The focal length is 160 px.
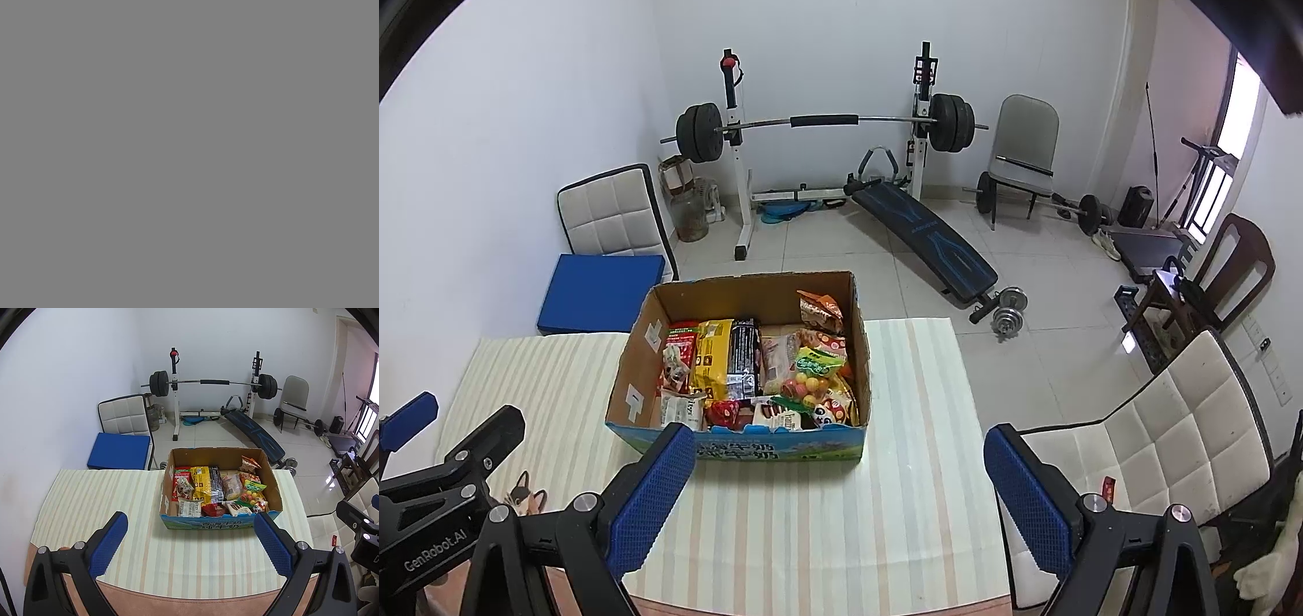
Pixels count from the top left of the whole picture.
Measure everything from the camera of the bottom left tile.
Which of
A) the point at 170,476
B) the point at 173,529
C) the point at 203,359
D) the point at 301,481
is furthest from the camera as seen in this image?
the point at 203,359

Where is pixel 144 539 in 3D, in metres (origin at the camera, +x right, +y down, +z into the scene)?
(-0.139, 0.236, 0.420)

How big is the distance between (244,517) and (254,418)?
220.0cm

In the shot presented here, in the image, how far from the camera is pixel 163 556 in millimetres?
381

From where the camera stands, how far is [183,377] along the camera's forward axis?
179.6 cm

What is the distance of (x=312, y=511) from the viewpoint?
110.1 cm

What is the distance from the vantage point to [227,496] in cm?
48.6

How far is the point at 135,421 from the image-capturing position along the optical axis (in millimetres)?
1074

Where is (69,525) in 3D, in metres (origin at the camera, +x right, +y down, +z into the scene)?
(-0.471, 0.246, 0.430)

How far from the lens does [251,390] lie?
1650mm

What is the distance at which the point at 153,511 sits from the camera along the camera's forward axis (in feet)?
1.607

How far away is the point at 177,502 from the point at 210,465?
187mm

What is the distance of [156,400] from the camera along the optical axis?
207.1 centimetres

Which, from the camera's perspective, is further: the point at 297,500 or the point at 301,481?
the point at 301,481

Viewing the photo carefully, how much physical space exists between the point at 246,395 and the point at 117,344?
170.8 cm

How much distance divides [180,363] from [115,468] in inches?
59.61

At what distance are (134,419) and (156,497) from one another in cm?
75.4

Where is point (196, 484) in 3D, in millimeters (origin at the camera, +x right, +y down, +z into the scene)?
(22, 73, 500)

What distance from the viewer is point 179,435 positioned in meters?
1.975

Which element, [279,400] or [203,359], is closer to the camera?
[203,359]

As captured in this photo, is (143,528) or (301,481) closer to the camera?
(143,528)

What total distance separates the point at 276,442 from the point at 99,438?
1.782 metres

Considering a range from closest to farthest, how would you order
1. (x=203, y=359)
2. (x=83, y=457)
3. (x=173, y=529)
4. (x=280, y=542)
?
1. (x=280, y=542)
2. (x=173, y=529)
3. (x=83, y=457)
4. (x=203, y=359)
